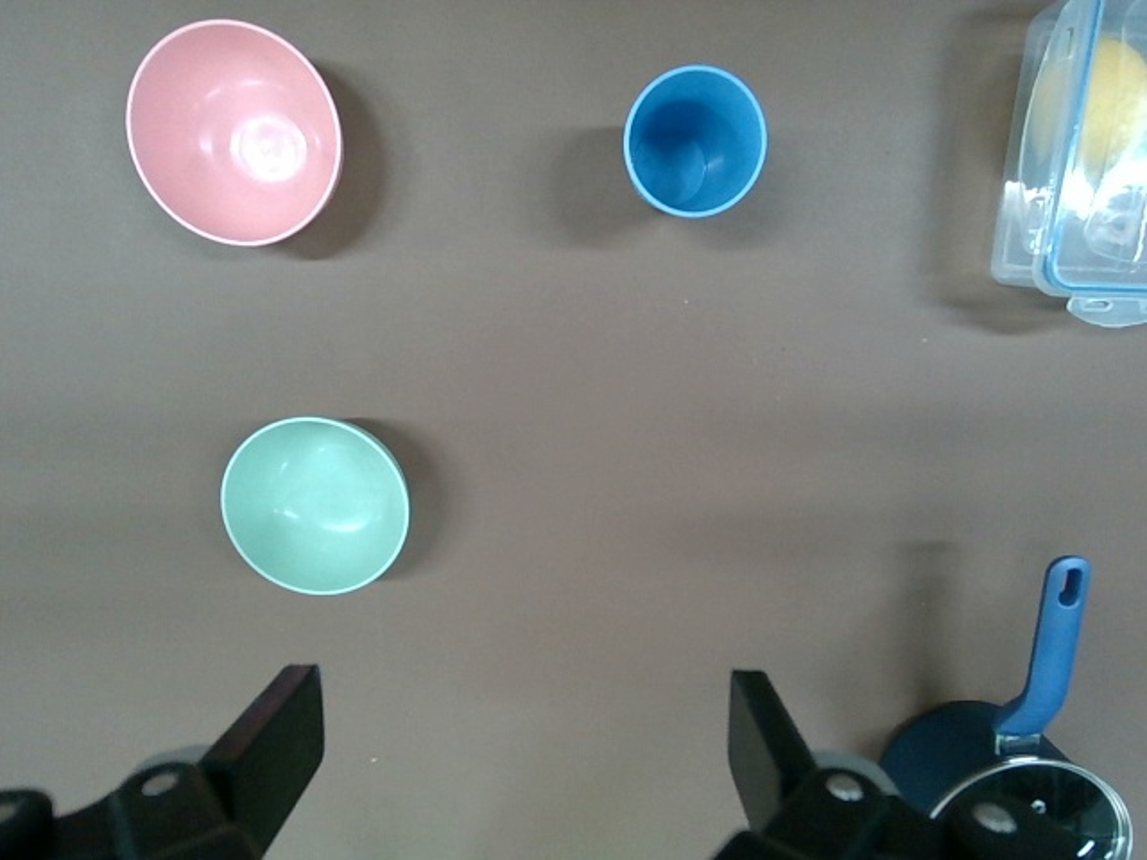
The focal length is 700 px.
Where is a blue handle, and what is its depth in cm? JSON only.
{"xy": [1033, 708], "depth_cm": 51.2}
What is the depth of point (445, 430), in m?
0.546
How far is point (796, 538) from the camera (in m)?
0.573
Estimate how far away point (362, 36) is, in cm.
47.9
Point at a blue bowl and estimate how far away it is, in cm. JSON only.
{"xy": [694, 126], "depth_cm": 47.0}
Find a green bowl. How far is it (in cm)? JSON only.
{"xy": [312, 497], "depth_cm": 54.5}
